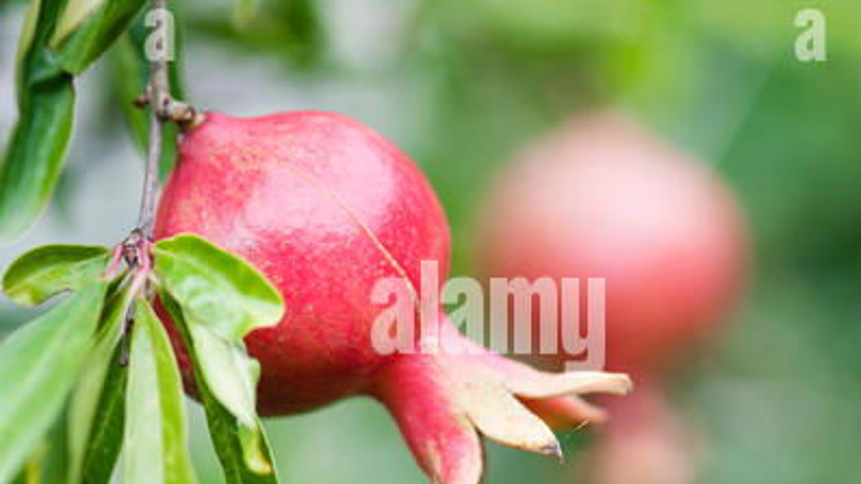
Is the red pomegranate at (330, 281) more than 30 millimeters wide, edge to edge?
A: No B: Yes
B
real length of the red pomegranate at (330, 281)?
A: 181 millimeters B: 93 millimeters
B
